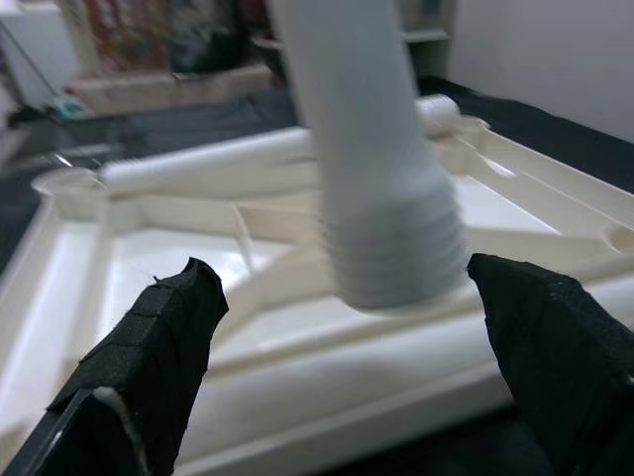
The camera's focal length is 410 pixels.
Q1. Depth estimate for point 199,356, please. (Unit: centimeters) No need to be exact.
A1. 9 cm

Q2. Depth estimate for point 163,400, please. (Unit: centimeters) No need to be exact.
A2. 7 cm

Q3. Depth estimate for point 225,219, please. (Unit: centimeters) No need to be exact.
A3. 34 cm

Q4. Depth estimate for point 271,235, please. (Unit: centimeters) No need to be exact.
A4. 33 cm

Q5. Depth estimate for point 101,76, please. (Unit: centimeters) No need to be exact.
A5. 97 cm

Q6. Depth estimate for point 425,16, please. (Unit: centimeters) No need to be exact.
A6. 80 cm

